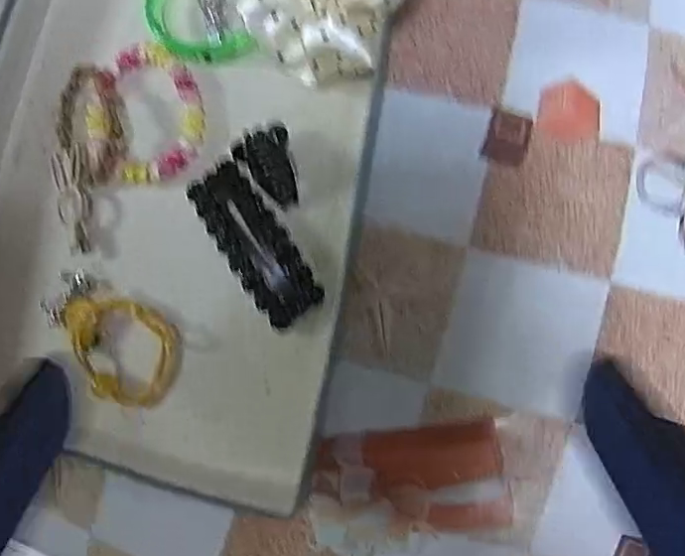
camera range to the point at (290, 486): 10 inches
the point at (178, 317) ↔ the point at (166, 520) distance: 4 inches
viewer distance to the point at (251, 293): 11 inches
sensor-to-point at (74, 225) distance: 11 inches
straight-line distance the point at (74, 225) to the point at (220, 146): 3 inches
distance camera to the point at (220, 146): 11 inches
